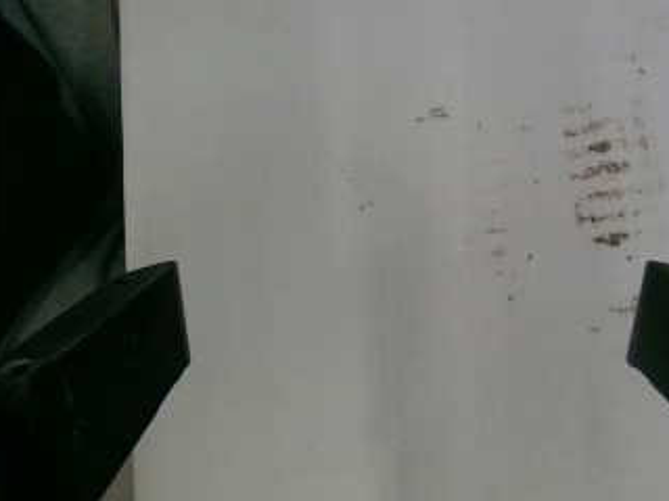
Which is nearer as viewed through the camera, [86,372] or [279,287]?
[86,372]

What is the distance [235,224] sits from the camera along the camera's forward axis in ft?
0.75

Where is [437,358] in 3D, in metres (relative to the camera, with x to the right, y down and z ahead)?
(0.049, 0.051, 0.211)

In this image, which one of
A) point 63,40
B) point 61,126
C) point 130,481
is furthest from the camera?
point 63,40

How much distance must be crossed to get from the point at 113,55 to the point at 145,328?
35.5 cm

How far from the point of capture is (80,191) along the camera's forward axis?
33.7 cm

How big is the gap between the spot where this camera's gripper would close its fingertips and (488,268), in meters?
0.12

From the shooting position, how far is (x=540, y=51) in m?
0.22

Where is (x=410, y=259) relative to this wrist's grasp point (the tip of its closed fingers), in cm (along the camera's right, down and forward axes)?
(2.0, -0.2, 10.5)

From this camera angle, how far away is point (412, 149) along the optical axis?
0.727ft

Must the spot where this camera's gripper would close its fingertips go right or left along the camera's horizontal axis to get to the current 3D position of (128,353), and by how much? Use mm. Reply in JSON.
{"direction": "left", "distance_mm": 50}

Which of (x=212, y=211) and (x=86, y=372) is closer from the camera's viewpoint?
(x=86, y=372)

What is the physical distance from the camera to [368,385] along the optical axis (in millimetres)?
213

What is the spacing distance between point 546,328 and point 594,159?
0.279 feet

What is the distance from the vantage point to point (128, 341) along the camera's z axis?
76 mm

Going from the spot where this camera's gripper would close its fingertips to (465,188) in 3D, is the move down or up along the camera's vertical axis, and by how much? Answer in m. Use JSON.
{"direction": "up", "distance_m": 0.036}

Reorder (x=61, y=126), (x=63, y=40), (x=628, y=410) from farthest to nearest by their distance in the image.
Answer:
(x=63, y=40)
(x=61, y=126)
(x=628, y=410)

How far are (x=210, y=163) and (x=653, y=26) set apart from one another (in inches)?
9.10

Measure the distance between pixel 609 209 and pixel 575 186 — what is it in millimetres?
19

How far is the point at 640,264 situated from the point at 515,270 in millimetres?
59

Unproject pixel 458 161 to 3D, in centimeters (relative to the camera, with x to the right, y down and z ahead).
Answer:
(6.1, -4.3, 21.8)

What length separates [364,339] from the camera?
0.21 metres

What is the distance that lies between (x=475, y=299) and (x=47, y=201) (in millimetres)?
290

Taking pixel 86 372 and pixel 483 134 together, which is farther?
pixel 483 134

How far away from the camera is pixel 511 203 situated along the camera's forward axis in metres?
0.21

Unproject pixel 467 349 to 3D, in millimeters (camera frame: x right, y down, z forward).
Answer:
(62, 47, 209)

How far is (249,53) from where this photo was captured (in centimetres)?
23.6
